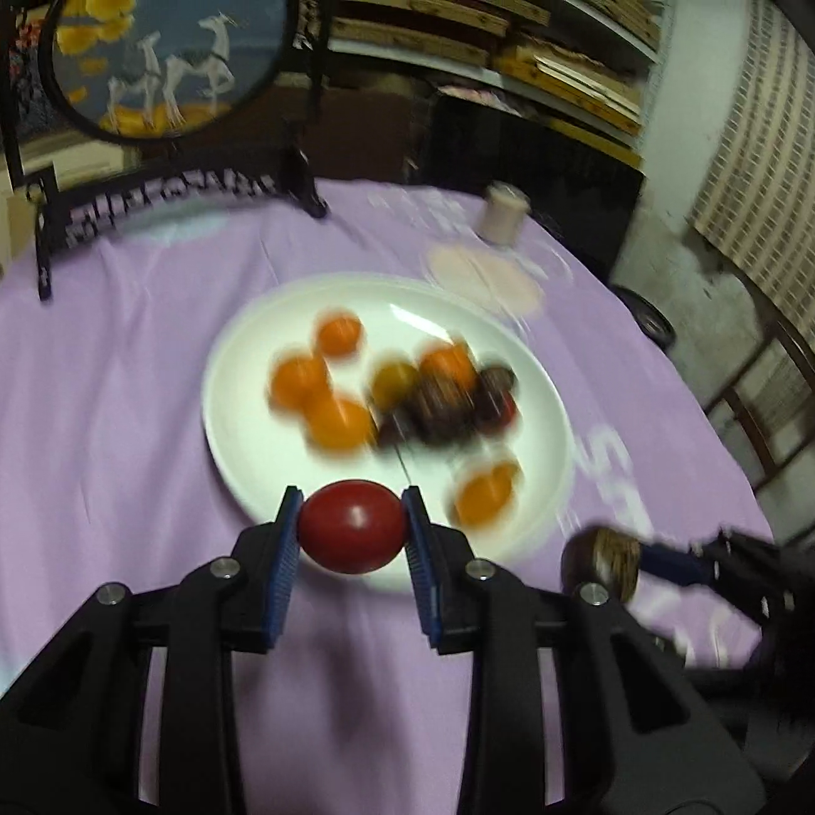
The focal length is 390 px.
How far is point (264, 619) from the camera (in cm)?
6.6
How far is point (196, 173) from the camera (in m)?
0.404
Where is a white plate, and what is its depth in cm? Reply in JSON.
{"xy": [261, 454], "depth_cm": 22.9}
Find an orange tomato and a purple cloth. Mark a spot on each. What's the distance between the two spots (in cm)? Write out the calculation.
Orange tomato: at (338, 335), depth: about 28.0 cm
Purple cloth: at (59, 468), depth: about 20.3 cm
Difference across the image: about 21.0 cm
Depth difference = 28.0 - 20.3 = 7.7 cm
Total distance = sqrt(difference across the image^2 + depth difference^2) = sqrt(21.0^2 + 7.7^2) = 22.4 cm
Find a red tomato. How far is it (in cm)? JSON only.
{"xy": [352, 525], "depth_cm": 9.9}
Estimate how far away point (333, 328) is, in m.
0.280
